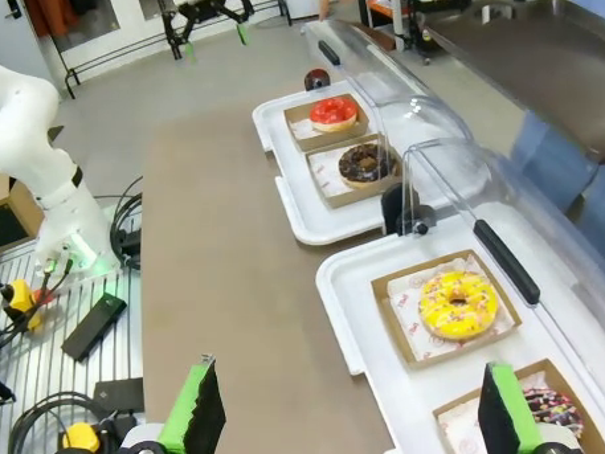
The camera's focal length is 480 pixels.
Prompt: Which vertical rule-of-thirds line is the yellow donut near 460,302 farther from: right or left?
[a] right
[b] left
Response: b

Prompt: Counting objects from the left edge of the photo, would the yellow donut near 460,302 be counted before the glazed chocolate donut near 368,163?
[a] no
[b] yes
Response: a

